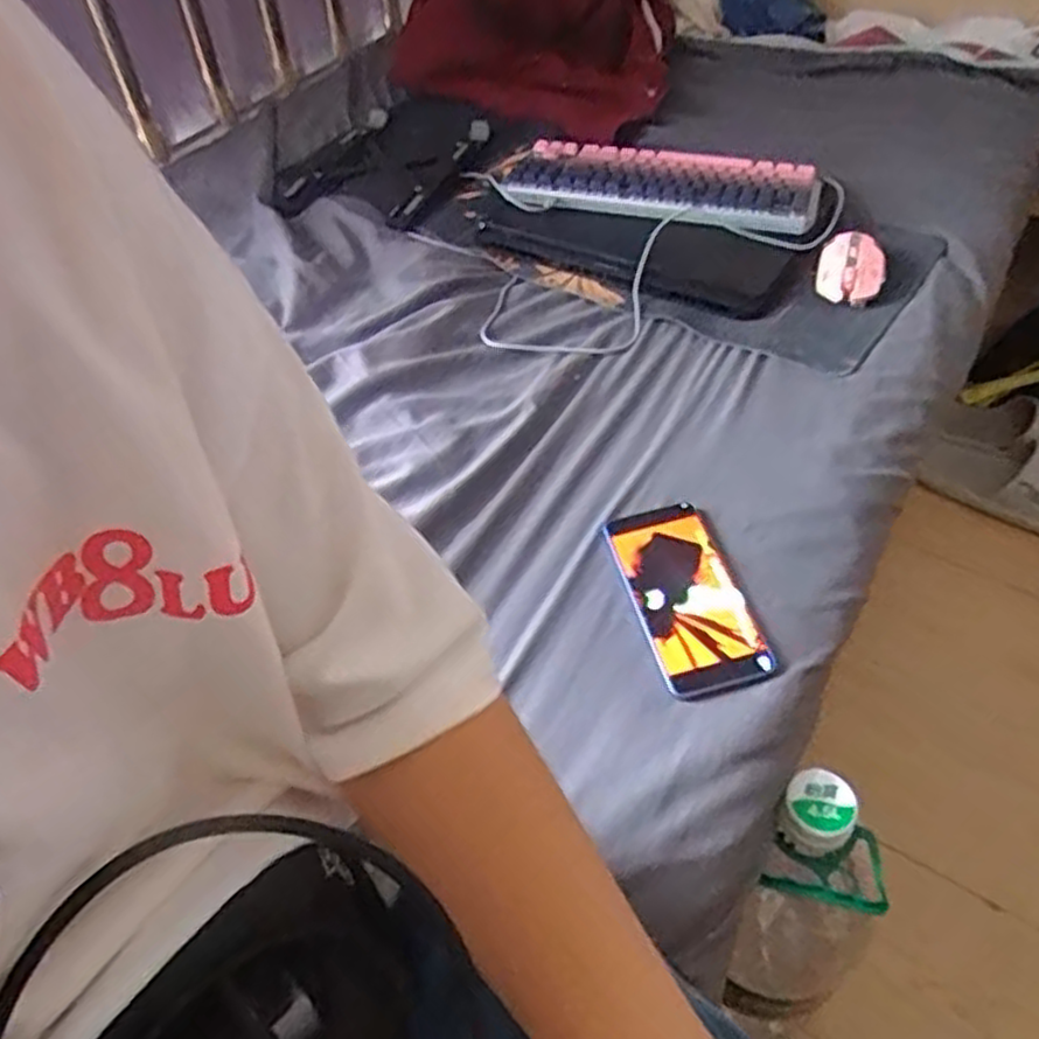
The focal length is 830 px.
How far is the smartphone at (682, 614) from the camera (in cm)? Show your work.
Opposite edges: (653, 509), (731, 691)
Physical size parallel to the image plane ≈ 15.2 cm
Size in the image = √((731 - 653)² + (691 - 509)²) = 198 px
Distance from the camera = focal length · physical size / size in the image = 830 · 15.2 / 198 = 63.7 cm
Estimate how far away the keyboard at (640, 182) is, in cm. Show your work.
Opposite edges: (510, 168), (820, 202)
Physical size parallel to the image plane ≈ 37.5 cm
Size in the image = √((820 - 510)² + (202 - 168)²) = 312 px
Distance from the camera = focal length · physical size / size in the image = 830 · 37.5 / 312 = 99.8 cm
